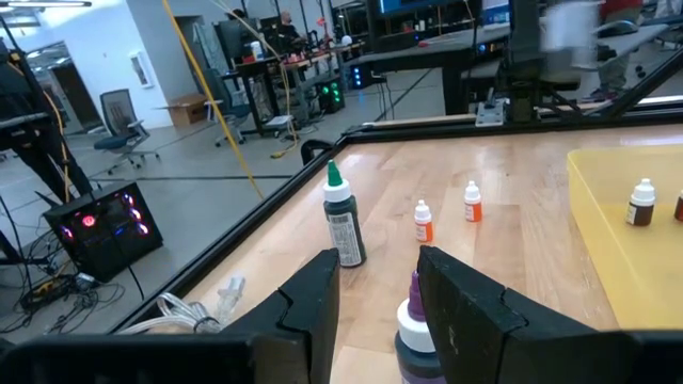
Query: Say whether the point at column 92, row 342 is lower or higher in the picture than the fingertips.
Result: Lower.
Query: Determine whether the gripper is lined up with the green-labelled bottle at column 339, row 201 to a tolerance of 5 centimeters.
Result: No.
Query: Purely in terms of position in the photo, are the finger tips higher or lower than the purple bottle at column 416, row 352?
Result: Higher.
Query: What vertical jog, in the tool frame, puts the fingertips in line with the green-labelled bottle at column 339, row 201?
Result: 7.1 centimeters down.
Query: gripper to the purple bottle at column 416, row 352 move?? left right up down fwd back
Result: 3.5 centimeters right; 11.2 centimeters down; 7.4 centimeters forward.
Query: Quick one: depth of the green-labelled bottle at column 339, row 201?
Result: 35.3 centimeters.
